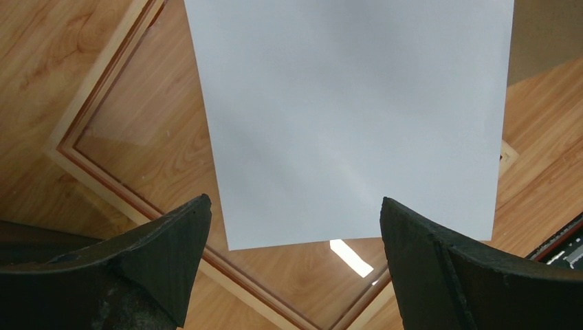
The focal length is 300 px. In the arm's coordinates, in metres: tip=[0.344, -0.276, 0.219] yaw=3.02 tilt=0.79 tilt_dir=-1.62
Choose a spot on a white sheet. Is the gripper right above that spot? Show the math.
White sheet: pixel (355, 86)
Spot straight below the gripper: (307, 165)
Error right in the picture ≈ 0.052 m
Error up in the picture ≈ 0.091 m
Picture right, in the arm's axes = (cos(yaw), sin(yaw)) = (cos(3.02), sin(3.02)) = (-0.993, 0.121)
Picture up, in the arm's axes = (-sin(yaw), cos(yaw)) = (-0.121, -0.993)
Move = error right × picture right + error up × picture up = 0.052 × (-0.993, 0.121) + 0.091 × (-0.121, -0.993) = (-0.063, -0.084) m
Target = tip + move = (0.344, -0.276) + (-0.063, -0.084) = (0.281, -0.360) m
Length of the move = √((-0.063)² + (-0.084)²) = 0.105 m
Lined up (within 0.02 m)? 0.105 ≥ 0.02, so no
